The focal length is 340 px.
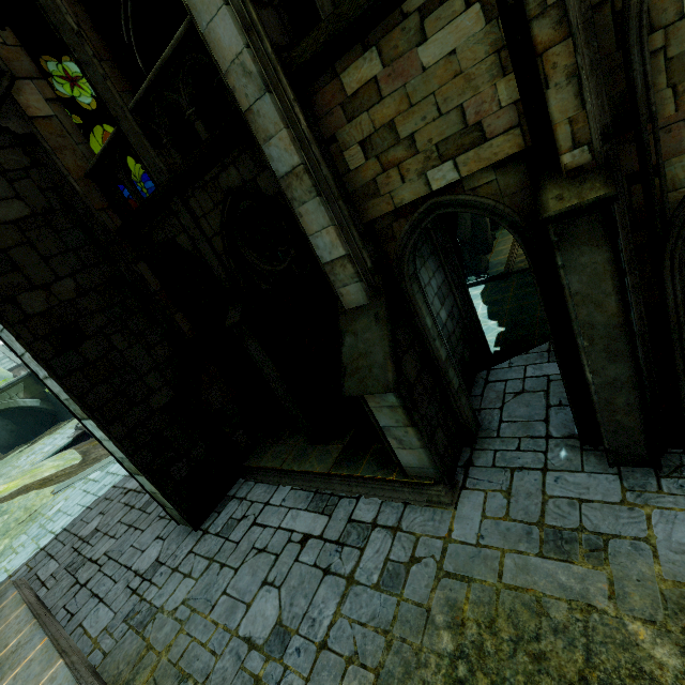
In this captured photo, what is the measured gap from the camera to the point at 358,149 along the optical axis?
4.56 metres

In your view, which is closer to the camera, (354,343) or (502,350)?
(354,343)

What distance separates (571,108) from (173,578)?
33.0 ft

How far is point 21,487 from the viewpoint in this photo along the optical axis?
674 inches

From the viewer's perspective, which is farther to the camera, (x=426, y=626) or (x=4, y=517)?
(x=4, y=517)

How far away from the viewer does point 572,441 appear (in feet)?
18.6

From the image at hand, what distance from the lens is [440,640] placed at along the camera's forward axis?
4.22 metres

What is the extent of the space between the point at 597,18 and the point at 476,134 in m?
1.24

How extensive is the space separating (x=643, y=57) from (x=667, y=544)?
5107 millimetres

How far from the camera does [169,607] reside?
262 inches

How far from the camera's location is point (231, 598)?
6160 millimetres

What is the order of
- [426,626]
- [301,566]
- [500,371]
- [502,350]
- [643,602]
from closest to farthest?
[643,602] < [426,626] < [301,566] < [500,371] < [502,350]

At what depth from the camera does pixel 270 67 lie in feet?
13.8

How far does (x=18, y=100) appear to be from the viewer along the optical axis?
6.81 m

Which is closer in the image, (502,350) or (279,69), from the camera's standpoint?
(279,69)

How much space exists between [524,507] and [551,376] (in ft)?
10.4

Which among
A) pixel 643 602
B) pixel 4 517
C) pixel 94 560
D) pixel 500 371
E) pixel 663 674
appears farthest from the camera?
pixel 4 517

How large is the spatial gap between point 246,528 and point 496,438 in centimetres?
561

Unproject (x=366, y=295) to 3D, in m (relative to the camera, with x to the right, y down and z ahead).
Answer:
(0.37, -0.71, 5.22)

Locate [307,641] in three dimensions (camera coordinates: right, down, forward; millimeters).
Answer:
(-500, 4302, 4926)

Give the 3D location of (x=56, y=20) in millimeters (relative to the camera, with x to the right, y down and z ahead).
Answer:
(-4656, -5231, 5570)

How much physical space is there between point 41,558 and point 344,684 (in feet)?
38.3

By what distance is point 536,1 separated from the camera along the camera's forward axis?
2986mm
